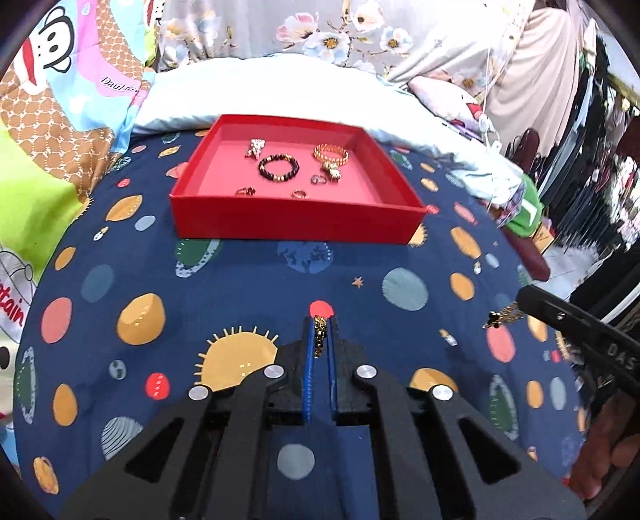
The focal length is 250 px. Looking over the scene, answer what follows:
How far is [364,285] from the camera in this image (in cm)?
21.9

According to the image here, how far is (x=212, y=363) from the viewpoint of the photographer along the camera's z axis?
5.80 inches

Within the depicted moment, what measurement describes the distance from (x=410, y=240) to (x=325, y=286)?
128 millimetres

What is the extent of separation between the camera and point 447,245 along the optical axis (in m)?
0.288

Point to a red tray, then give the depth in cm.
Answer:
(295, 224), 21.7 cm

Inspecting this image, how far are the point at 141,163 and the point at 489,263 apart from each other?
1.768 feet

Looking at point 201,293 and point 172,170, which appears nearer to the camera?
point 201,293

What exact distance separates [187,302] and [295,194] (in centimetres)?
17.5

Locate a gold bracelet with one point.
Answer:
(331, 153)

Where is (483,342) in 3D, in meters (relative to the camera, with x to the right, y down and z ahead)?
(0.166, 0.084, 0.201)

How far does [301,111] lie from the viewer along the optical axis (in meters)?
0.414

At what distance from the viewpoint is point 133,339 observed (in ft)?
0.453

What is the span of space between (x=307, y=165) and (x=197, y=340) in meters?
0.276

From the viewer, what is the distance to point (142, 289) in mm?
166

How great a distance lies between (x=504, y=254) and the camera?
0.317m

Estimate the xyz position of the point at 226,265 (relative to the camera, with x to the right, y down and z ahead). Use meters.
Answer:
(-0.081, 0.005, 0.201)

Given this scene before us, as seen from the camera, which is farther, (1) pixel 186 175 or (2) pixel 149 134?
(2) pixel 149 134

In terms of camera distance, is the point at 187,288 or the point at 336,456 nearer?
the point at 336,456

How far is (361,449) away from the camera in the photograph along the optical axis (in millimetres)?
128

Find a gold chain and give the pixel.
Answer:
(319,333)

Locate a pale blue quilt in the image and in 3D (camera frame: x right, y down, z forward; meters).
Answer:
(279, 92), at (-0.101, -0.418, 0.504)

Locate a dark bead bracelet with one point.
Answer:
[279,167]
